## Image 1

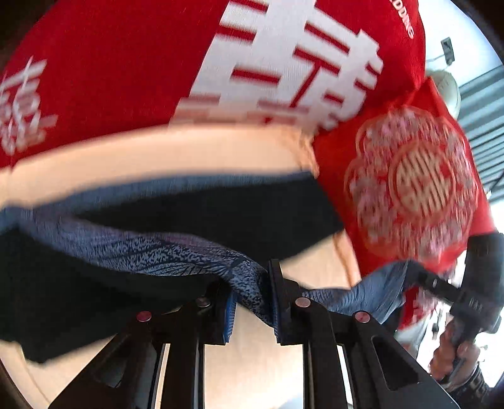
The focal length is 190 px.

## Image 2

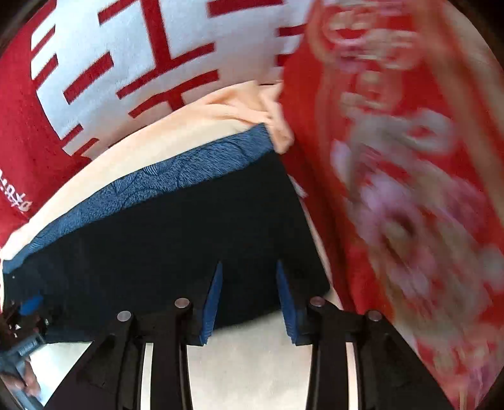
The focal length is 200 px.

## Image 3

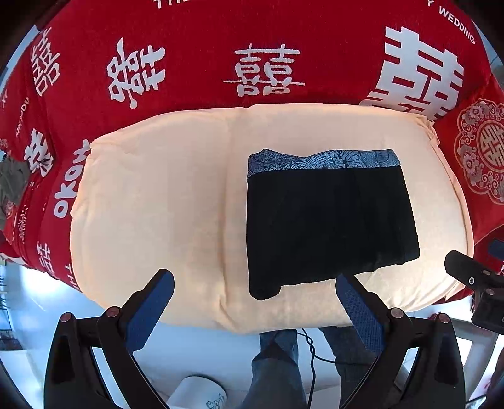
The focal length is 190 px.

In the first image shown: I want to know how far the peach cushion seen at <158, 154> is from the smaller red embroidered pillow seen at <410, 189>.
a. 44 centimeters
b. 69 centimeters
a
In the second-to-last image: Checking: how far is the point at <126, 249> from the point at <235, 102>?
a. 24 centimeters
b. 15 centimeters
a
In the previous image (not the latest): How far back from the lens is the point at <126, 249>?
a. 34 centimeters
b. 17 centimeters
b
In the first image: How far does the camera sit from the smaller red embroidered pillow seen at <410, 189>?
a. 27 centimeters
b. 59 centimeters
a
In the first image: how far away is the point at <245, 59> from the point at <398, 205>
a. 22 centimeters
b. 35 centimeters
b
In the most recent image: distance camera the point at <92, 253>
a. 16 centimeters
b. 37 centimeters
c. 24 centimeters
b
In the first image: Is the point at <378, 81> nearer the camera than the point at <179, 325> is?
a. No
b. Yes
a
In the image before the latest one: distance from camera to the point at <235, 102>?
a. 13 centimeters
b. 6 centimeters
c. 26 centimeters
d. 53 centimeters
c
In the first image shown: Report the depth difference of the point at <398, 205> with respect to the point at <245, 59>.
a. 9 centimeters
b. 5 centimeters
a
